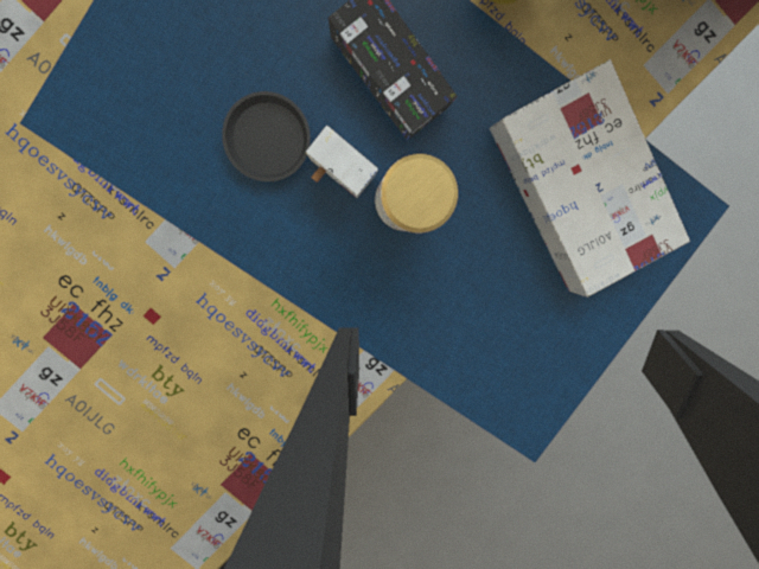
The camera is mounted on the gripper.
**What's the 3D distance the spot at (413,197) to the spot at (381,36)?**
17.4 cm

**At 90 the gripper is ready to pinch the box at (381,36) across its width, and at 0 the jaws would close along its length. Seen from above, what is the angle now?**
52 degrees

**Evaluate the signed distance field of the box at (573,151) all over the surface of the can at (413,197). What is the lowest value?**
8.5 cm

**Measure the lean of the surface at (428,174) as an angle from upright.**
90 degrees

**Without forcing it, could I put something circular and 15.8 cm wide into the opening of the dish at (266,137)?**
nope

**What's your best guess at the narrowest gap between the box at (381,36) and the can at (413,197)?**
3.1 cm

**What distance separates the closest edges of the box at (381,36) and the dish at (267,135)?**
7.2 cm

